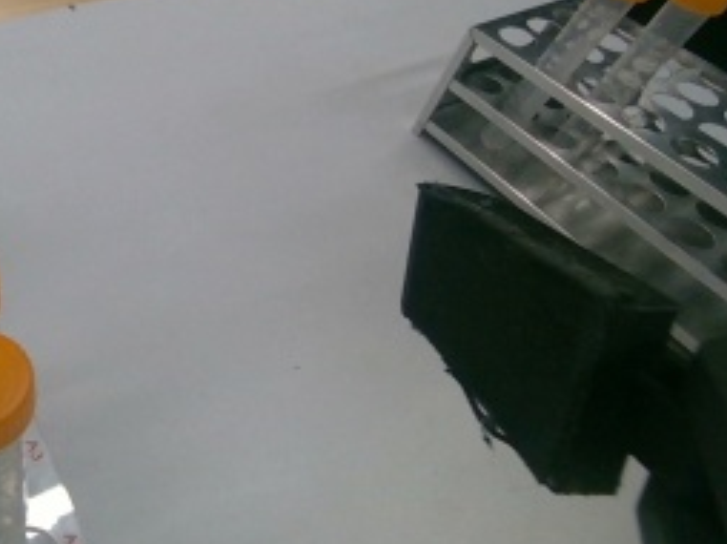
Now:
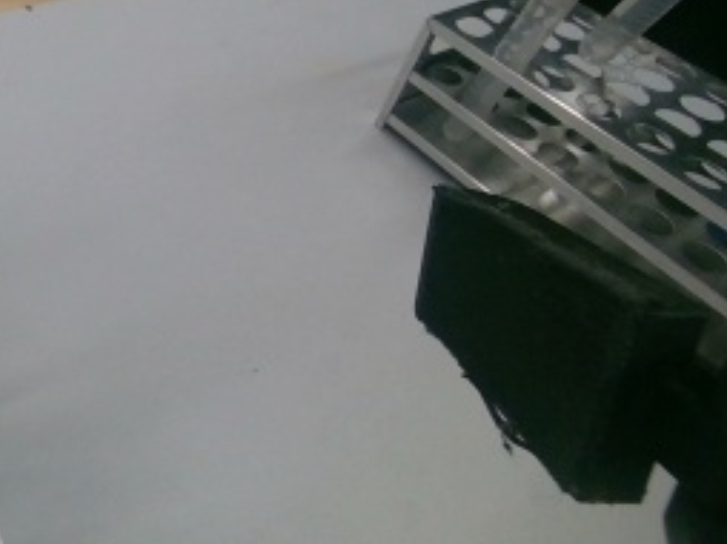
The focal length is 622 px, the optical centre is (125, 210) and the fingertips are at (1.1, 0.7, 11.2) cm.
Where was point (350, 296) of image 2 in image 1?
[387, 298]
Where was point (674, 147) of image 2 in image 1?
[717, 161]
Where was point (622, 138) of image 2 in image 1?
[664, 151]
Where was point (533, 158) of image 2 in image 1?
[572, 167]
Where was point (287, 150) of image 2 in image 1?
[326, 154]
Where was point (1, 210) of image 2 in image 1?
[48, 205]
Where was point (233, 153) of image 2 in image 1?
[273, 156]
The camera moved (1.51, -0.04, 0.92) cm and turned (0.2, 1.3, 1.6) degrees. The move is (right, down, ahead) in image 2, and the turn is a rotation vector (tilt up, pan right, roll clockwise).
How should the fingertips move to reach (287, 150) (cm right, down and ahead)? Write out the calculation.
Match in image 1: (326, 154)
Lens distortion: small
Corrected for the turn = (326, 154) rotated by (-0.2, -1.3, -1.6) degrees = (309, 151)
Disparity in x = 309 − 287 = 22 px
Pixels from centre = 309 − 125 = 184 px
Depth = (focal length × move right − pixels from centre × move ahead) ÷ disparity = (622 × 1.51 − 184 × 0.92) ÷ 22 = (939.22 − 169.28) ÷ 22 = 769.94 ÷ 22 = 35.0 cm
Right of the camera = (x − centre x) × depth ÷ focal length = (287 − 125) × 35.0 ÷ 622 = 9.1 cm
Down from the camera = (y − centre y) × depth ÷ focal length = (150 − 210) × 35.0 ÷ 622 = -3.4 cm
Offset = (right, down, depth) − fingertips = (9.1, -3.4, 35.0) − (1.1, 0.7, 11.2) = (8.0, -4.1, 23.8) cm
Would closing now pinch that exact spot? no
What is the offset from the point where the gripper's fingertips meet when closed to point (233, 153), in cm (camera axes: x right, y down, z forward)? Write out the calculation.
Match in image 1: (273, 156)
Lens distortion: small
Corrected for the turn = (273, 156) rotated by (-0.2, -1.3, -1.6) degrees = (257, 155)
Disparity in x = 257 − 233 = 24 px
Pixels from centre = 257 − 125 = 132 px
Depth = (focal length × move right − pixels from centre × move ahead) ÷ disparity = (622 × 1.51 − 132 × 0.92) ÷ 24 = (939.22 − 121.44) ÷ 24 = 817.78 ÷ 24 = 34.1 cm
Right of the camera = (x − centre x) × depth ÷ focal length = (233 − 125) × 34.1 ÷ 622 = 5.9 cm
Down from the camera = (y − centre y) × depth ÷ focal length = (153 − 210) × 34.1 ÷ 622 = -3.1 cm
Offset = (right, down, depth) − fingertips = (5.9, -3.1, 34.1) − (1.1, 0.7, 11.2) = (4.8, -3.8, 22.9) cm
Would closing now pinch that exact spot? no
